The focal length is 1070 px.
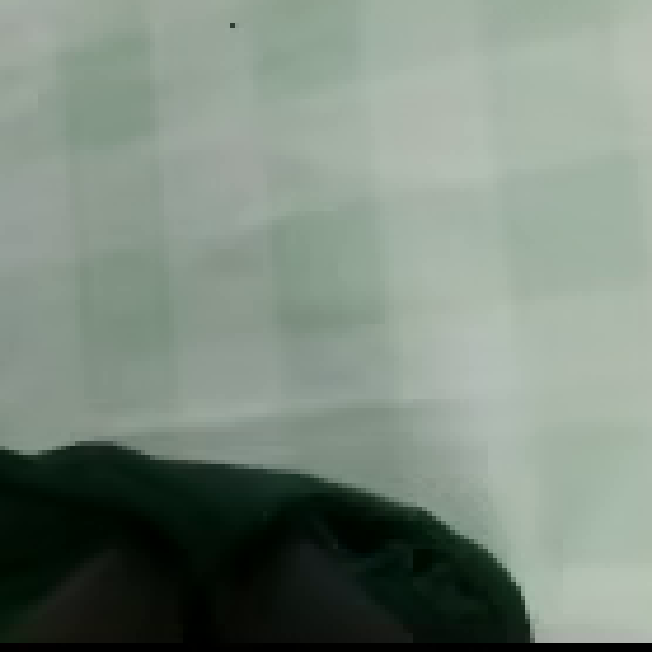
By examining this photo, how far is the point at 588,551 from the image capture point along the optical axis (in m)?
0.34

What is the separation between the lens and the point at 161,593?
0.15 metres

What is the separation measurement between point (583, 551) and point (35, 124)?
0.843ft

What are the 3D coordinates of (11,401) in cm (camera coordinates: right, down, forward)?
(-12.3, 3.0, 41.1)

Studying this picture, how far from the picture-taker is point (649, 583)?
33.5 cm

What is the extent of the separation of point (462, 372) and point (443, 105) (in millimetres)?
91

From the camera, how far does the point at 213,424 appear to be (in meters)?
0.38

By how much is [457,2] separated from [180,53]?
0.10 m

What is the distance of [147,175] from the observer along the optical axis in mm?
403

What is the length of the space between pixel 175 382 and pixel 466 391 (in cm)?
10.4

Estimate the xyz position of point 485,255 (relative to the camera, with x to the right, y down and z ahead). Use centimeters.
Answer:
(5.2, -2.3, 36.1)

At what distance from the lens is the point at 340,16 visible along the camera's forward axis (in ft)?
1.27

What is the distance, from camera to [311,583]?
0.493ft

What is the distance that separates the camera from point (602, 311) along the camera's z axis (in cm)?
34.8

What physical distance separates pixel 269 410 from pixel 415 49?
0.14 m

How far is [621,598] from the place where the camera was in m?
0.34

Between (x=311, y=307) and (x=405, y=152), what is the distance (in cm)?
6.2

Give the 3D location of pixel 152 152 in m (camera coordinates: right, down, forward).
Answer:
(-0.066, -0.066, 0.404)
